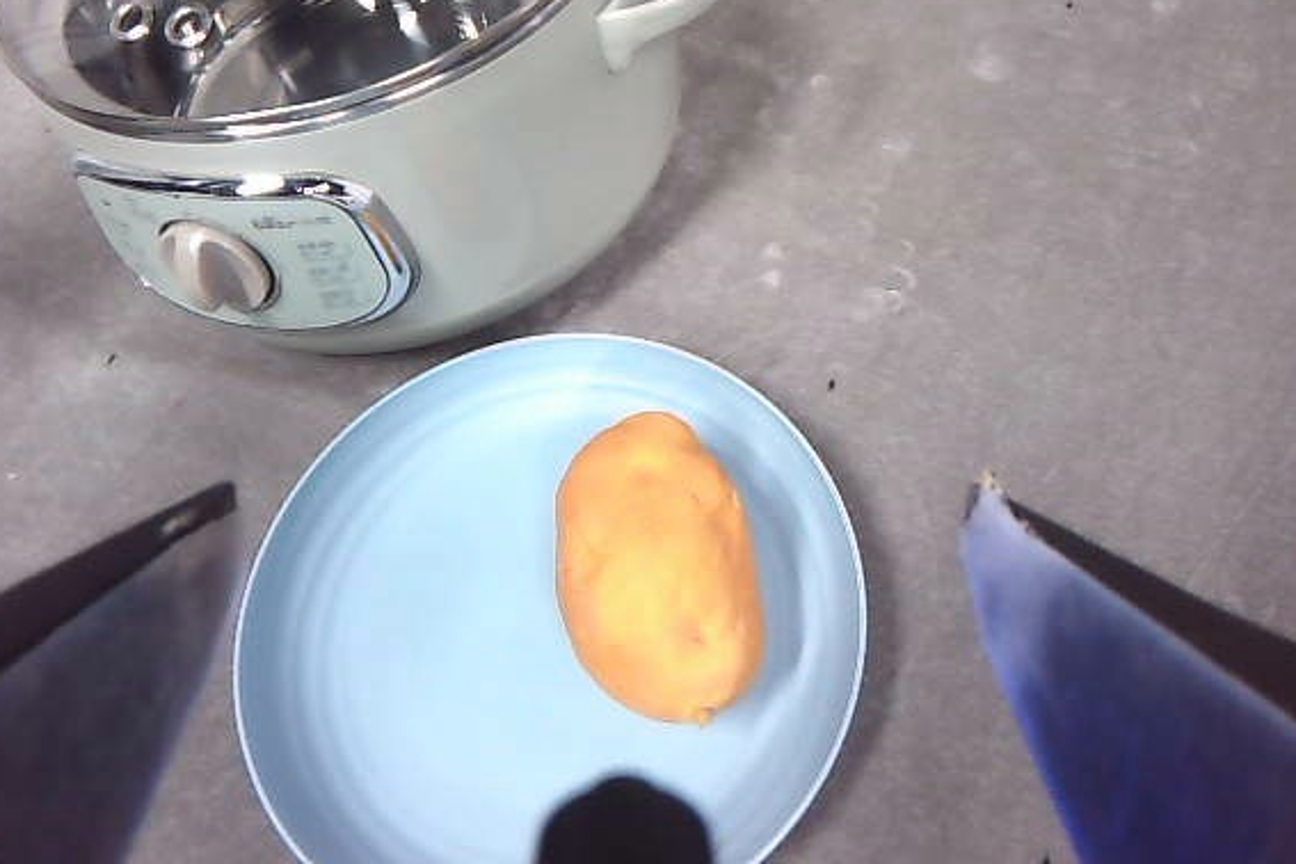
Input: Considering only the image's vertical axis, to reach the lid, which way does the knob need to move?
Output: up
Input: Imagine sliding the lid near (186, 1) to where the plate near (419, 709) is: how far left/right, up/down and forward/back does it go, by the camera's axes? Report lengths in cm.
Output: 12.1 right, 26.2 down and 11.5 back
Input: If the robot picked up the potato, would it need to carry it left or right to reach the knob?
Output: left
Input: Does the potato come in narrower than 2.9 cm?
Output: nope
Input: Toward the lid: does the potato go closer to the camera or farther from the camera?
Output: farther
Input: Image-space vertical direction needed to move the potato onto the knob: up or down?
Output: up
